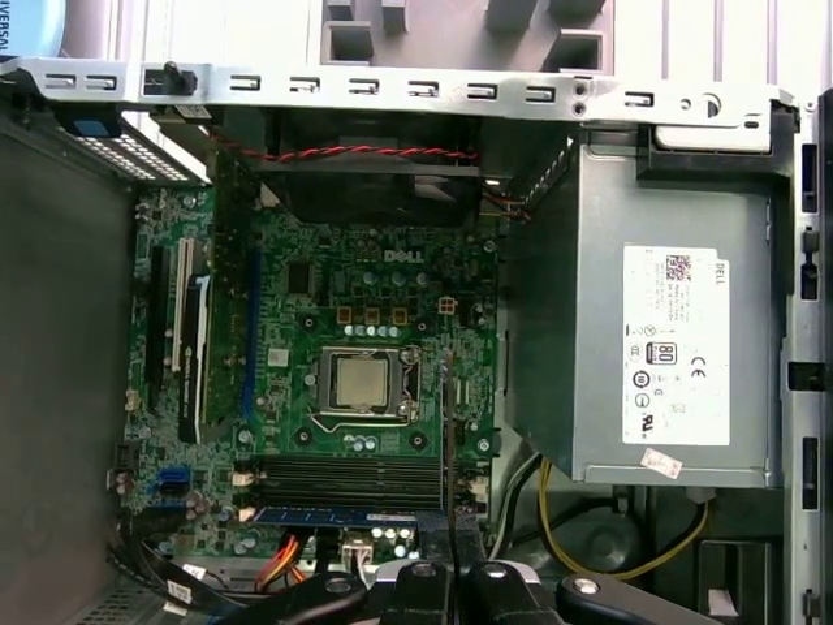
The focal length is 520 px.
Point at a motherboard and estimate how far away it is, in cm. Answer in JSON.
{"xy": [314, 361], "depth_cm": 34.1}
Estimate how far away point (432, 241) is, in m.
0.347
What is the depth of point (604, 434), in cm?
20.1
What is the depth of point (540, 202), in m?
0.269
